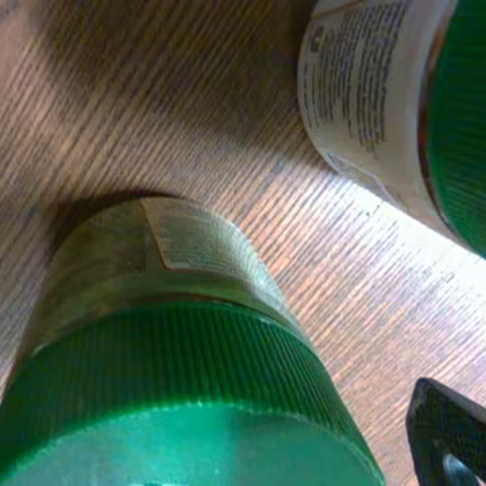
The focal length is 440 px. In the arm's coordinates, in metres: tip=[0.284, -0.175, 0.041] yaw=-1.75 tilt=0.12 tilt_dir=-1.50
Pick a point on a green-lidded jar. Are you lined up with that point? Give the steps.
Green-lidded jar: pixel (168, 378)
Spot straight below the gripper: (166, 288)
Gap right in the image ≈ -0.006 m
Gap up in the image ≈ 0.031 m, ignoring height (the point only appears below the landing spot because of the viewpoint)
Image right, in the arm's axes = (cos(yaw), sin(yaw)) = (cos(-1.75), sin(-1.75)) = (-0.178, -0.984)
Image up, in the arm's axes = (-sin(yaw), cos(yaw)) = (0.984, -0.178)
Move = gap right * image right + gap up * image up = -0.006 * (-0.178, -0.984) + 0.031 * (0.984, -0.178) = (0.032, 0.000) m
Goal = tip + move = (0.284, -0.175) + (0.032, 0.000) = (0.316, -0.175) m
Length of the move = sqrt(0.032^2 + 0.000^2) = 0.032 m
Lined up (within 0.02 m)? 0.032 >= 0.02, so no
